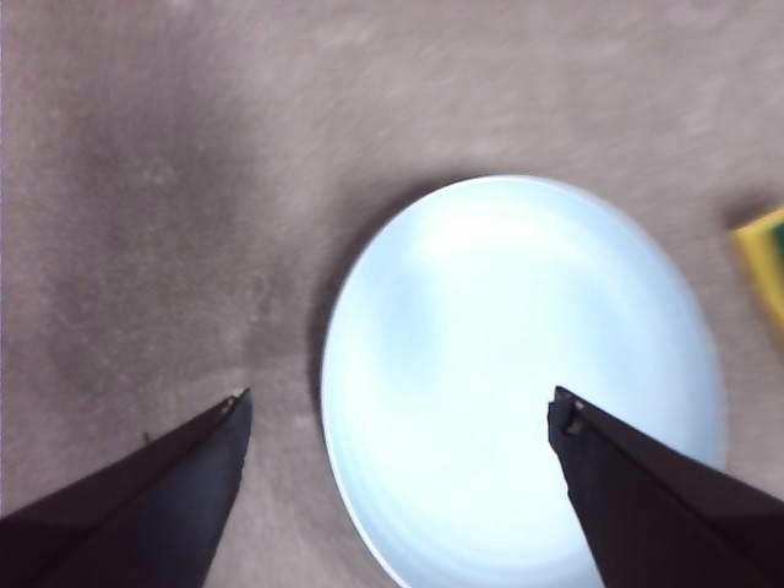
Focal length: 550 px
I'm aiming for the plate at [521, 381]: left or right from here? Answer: right
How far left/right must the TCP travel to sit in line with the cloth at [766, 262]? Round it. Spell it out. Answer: twenty-one centimetres to the right
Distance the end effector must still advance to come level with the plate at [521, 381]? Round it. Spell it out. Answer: fourteen centimetres
